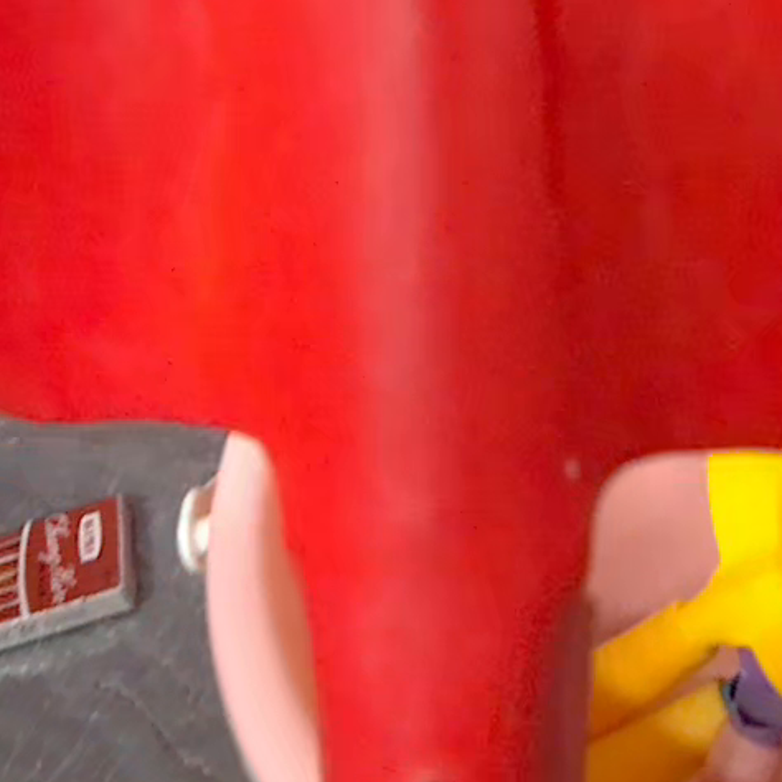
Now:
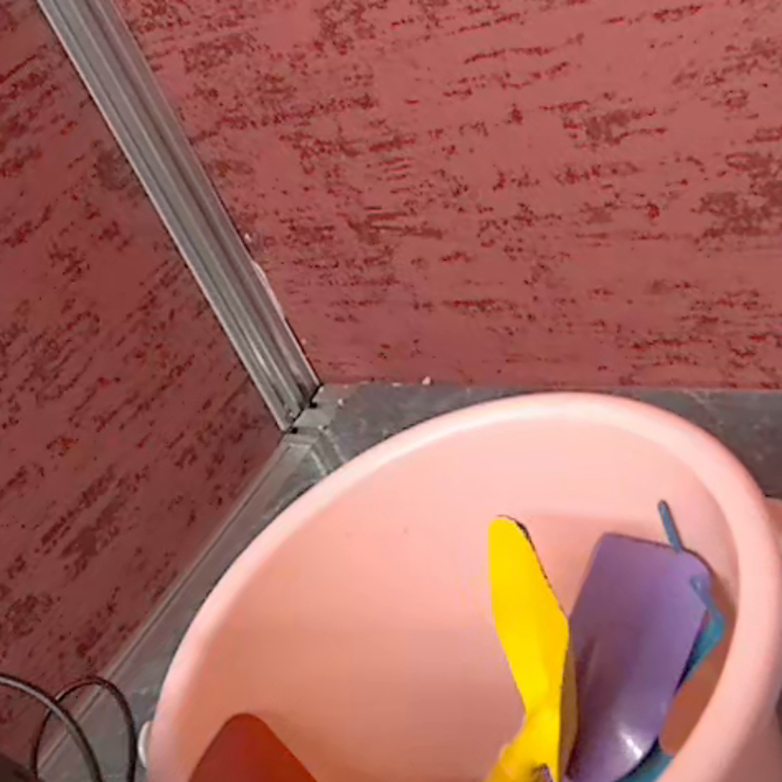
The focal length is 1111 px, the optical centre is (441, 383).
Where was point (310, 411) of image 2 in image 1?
hidden
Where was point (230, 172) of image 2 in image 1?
out of view
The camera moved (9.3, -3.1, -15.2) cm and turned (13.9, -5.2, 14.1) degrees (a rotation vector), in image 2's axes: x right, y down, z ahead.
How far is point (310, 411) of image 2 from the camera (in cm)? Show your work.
Match in image 1: hidden, so can't triangulate
Depth ≈ 92.1 cm
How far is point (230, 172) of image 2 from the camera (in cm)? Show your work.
Match in image 1: out of view, so can't triangulate
Depth ≈ 83.0 cm
